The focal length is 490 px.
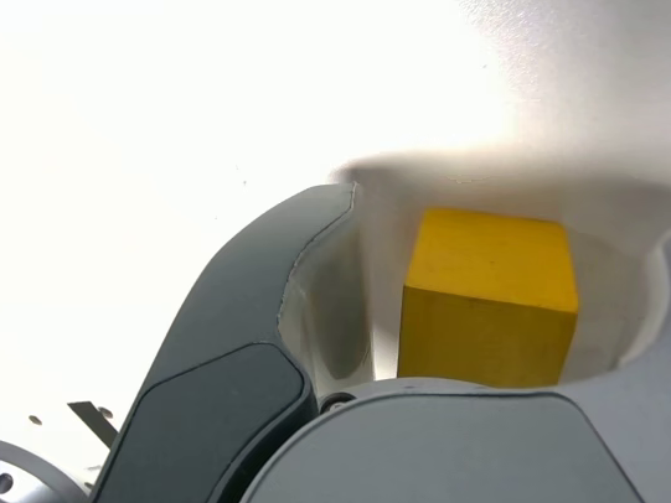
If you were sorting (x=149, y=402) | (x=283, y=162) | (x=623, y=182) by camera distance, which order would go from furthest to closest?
(x=283, y=162) → (x=623, y=182) → (x=149, y=402)

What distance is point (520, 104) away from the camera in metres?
0.122

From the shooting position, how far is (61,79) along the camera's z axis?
15.9 centimetres

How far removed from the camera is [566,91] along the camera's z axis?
0.117m

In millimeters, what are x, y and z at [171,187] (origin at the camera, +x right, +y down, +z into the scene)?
(-57, -23, 171)

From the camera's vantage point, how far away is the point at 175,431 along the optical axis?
0.217 feet

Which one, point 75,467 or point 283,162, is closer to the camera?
point 283,162

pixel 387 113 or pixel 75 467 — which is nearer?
pixel 387 113

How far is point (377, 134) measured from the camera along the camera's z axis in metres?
0.138

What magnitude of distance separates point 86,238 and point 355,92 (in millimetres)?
131

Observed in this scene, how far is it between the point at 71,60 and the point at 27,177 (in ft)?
0.192

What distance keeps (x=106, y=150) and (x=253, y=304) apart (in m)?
0.117

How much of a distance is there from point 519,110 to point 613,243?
4.9cm

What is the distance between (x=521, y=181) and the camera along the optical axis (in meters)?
0.133

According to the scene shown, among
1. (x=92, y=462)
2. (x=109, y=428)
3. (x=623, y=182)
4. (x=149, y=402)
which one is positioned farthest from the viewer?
(x=92, y=462)

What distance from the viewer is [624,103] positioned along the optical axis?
0.376ft

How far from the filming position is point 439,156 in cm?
13.6

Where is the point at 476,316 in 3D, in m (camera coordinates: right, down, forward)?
(0.033, 0.015, 0.113)

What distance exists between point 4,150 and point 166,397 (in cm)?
16.2

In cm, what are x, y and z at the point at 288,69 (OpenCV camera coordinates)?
(-1.3, -5.1, 13.5)

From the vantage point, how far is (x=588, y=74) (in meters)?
0.114

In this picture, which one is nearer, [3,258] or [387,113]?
[387,113]

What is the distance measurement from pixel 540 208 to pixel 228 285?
0.093m
